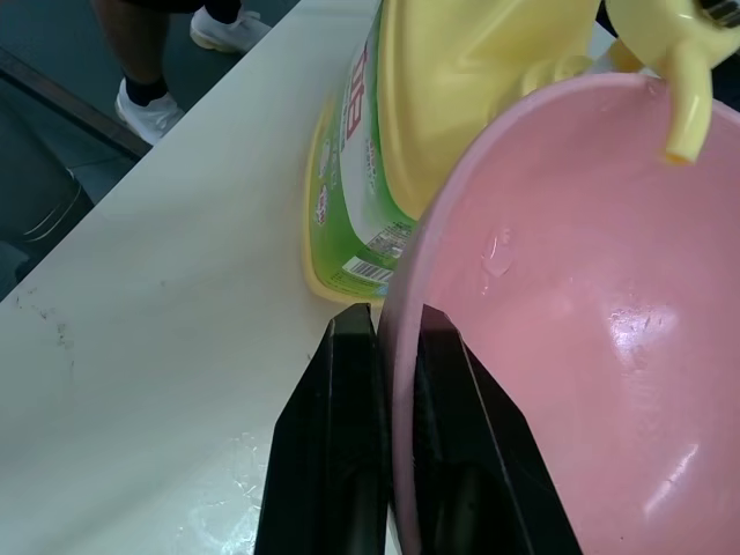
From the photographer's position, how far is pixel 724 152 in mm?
109

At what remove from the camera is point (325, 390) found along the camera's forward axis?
0.211 feet

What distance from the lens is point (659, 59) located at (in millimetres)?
97

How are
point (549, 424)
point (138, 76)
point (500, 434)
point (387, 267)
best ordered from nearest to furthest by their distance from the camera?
point (500, 434)
point (549, 424)
point (387, 267)
point (138, 76)

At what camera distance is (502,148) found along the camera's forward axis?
89 mm

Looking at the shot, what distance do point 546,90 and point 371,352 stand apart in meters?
0.060

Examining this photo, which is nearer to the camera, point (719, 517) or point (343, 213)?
point (719, 517)

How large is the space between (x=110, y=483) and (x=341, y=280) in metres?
0.145

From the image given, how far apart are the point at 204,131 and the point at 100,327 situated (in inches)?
5.16

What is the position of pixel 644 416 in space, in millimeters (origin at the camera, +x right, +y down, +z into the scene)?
(88, 44, 141)

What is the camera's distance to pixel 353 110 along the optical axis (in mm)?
198

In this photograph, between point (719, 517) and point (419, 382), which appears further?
point (719, 517)

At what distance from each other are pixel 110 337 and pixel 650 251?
0.775 ft

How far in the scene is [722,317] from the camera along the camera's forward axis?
5.50 inches

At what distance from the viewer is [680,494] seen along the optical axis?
0.448 ft

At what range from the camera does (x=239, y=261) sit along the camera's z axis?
0.262 m

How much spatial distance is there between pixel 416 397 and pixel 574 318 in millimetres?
90

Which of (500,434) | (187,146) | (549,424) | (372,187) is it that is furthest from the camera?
(187,146)

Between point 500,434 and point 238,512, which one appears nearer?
point 500,434

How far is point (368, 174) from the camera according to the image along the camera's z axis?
6.97 inches

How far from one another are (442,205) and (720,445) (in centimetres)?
13.4

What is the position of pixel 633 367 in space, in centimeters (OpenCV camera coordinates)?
(8.5, 2.8, 14.2)

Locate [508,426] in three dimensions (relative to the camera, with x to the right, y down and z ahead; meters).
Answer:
(0.020, 0.020, 0.062)
